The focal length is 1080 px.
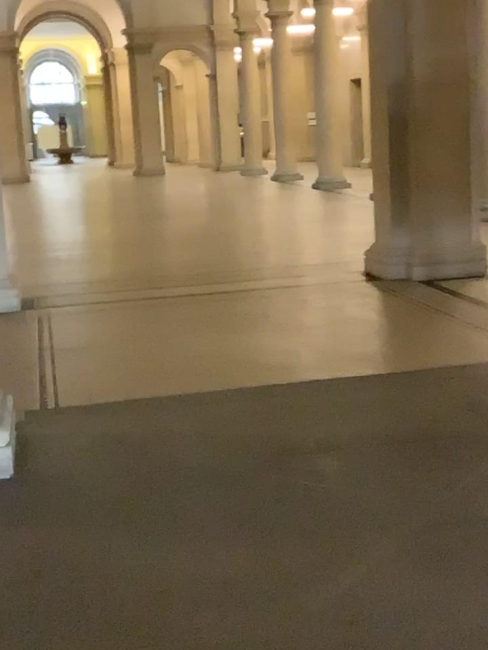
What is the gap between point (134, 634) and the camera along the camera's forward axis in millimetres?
3305

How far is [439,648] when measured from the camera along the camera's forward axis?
311 centimetres

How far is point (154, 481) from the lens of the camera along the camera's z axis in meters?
4.67

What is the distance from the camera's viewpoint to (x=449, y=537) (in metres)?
3.88

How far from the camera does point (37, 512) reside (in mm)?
4375

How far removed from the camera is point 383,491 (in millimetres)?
4377
